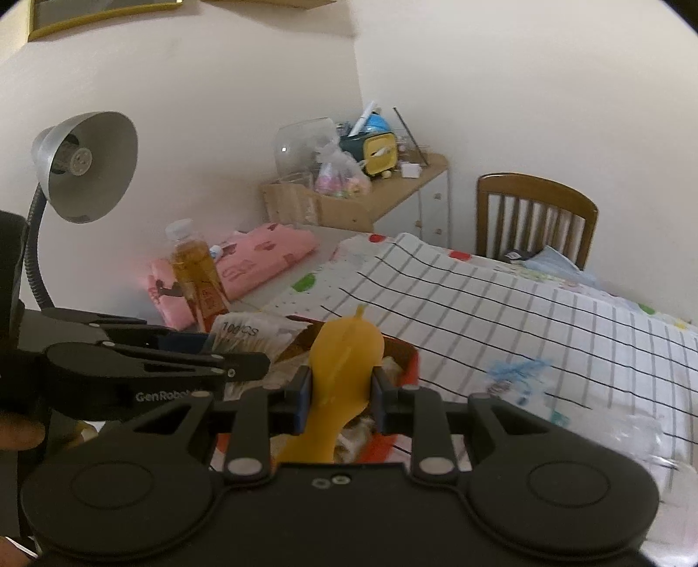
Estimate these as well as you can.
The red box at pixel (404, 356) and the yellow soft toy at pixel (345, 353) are 8.7in apart.
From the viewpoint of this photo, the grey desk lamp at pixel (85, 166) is 10.8in away.
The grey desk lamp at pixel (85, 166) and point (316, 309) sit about 15.7in from each other.
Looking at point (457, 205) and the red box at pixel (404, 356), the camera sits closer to the red box at pixel (404, 356).
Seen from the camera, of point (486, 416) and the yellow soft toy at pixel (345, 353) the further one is the yellow soft toy at pixel (345, 353).
